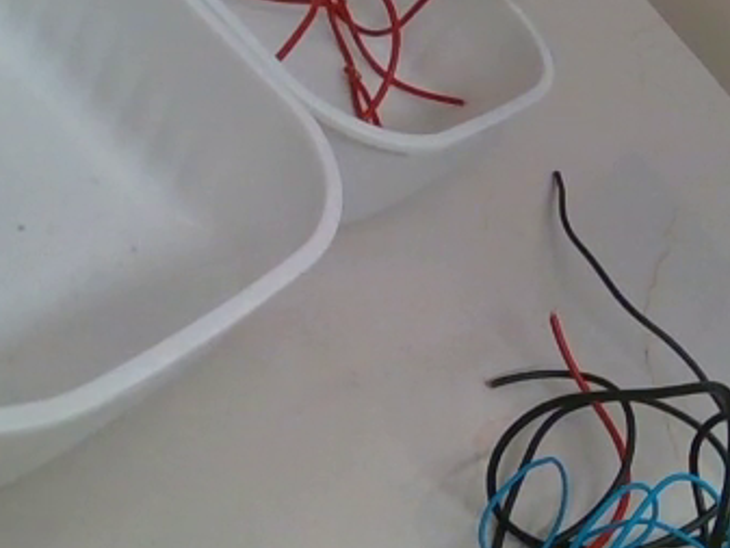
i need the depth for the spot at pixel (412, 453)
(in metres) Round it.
0.29 m

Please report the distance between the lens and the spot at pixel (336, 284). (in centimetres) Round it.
32 cm

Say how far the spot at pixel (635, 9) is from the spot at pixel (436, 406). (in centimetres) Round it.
45 cm

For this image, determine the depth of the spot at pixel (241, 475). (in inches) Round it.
10 in

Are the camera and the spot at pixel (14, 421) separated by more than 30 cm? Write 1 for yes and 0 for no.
0

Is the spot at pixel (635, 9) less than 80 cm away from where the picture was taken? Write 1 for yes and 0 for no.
1

